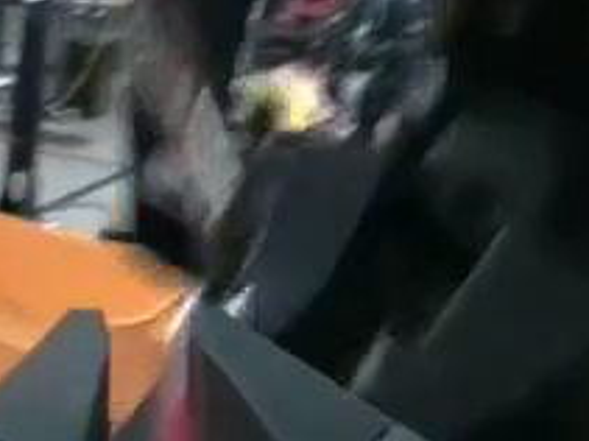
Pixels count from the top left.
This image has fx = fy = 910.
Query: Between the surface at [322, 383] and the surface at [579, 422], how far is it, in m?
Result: 0.070 m
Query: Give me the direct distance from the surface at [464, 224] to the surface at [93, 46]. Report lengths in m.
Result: 6.018 m
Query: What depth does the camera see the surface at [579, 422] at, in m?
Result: 0.144 m
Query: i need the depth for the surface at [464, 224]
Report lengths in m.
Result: 0.174 m
